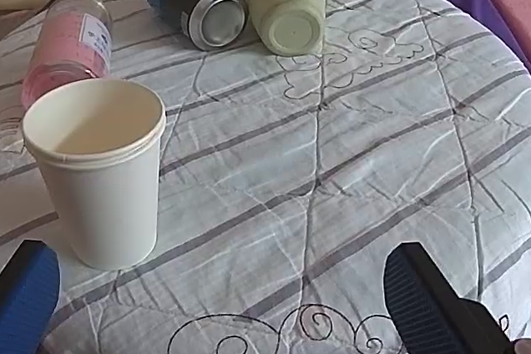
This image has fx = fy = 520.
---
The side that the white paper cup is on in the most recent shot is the left.
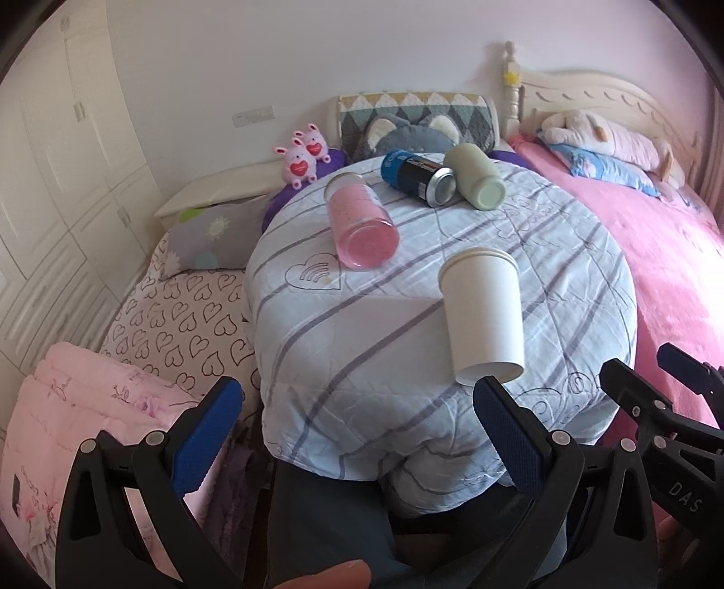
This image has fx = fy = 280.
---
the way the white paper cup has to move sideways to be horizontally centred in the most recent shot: left.
